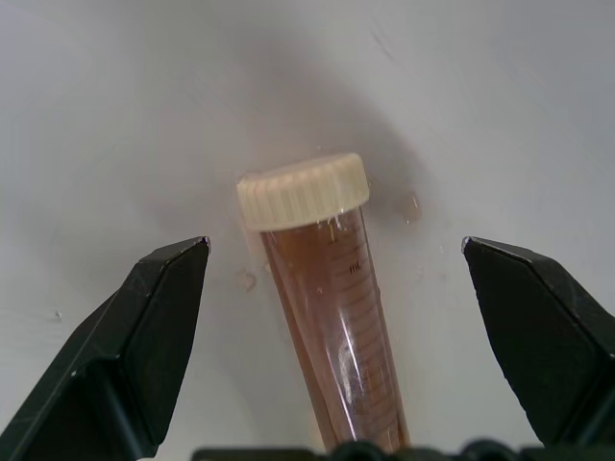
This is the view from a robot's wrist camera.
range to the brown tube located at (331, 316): 10.7 centimeters
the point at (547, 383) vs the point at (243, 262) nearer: the point at (547, 383)
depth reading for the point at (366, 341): 10.8 centimeters
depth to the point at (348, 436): 11.3 centimeters
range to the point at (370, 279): 11.1 centimeters
